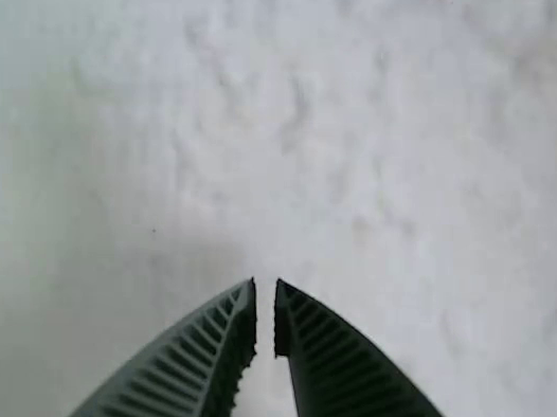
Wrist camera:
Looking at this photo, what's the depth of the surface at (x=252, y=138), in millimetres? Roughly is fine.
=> 176 millimeters.
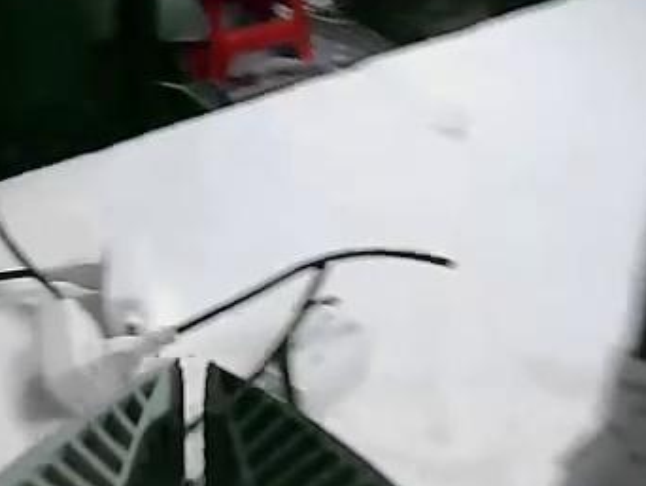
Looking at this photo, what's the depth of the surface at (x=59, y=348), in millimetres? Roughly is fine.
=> 370 millimeters.
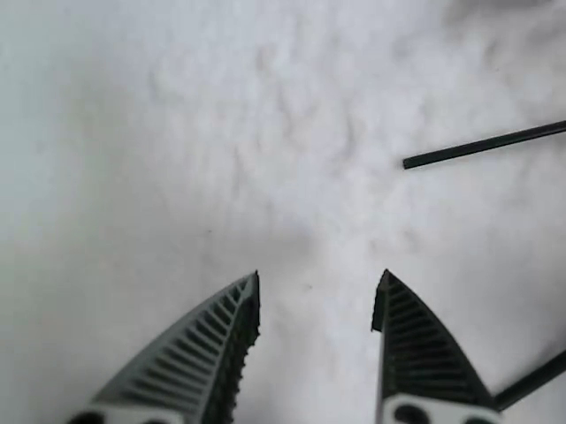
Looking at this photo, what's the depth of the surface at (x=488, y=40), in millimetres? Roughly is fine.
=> 159 millimeters.
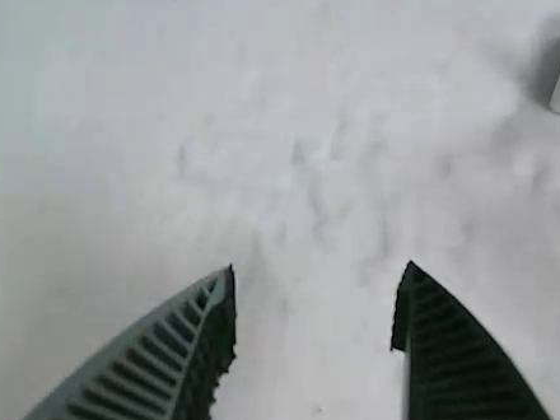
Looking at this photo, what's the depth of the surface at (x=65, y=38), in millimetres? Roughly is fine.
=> 289 millimeters.
